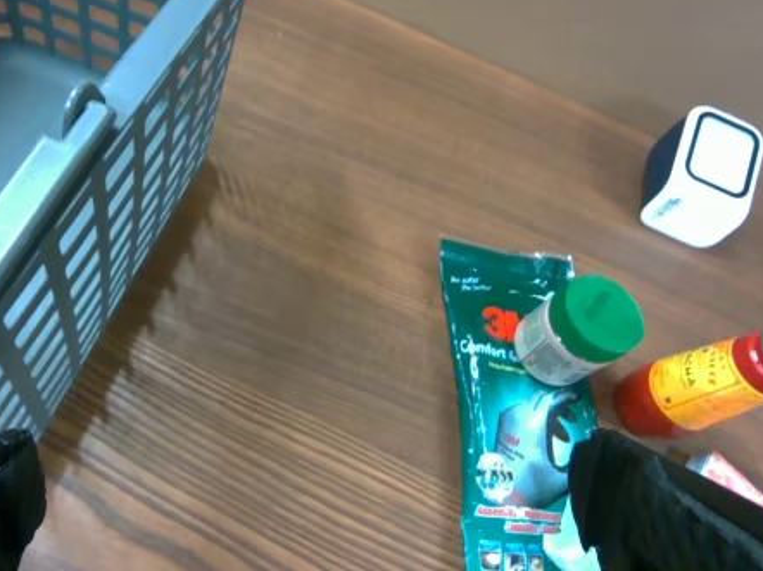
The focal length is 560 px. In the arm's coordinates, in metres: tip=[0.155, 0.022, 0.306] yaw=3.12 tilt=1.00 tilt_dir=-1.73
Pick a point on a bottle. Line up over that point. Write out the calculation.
Bottle: at (705, 383)
Spot straight below the gripper: (202, 554)
Offset right in the image ≈ 0.347 m
Offset up in the image ≈ 0.115 m
Image right, in the arm's axes = (cos(yaw), sin(yaw)) = (cos(3.12), sin(3.12)) = (-1.000, 0.022)
Image up, in the arm's axes = (-sin(yaw), cos(yaw)) = (-0.022, -1.000)
Move = offset right * image right + offset up * image up = 0.347 * (-1.000, 0.022) + 0.115 * (-0.022, -1.000) = (-0.350, -0.107) m
New position = tip + move = (0.155, 0.022) + (-0.350, -0.107) = (-0.195, -0.085) m
Length of the move = sqrt((-0.350)^2 + (-0.107)^2) = 0.366 m
Lined up before moving (within 0.02 m)? 0.366 >= 0.02, so no
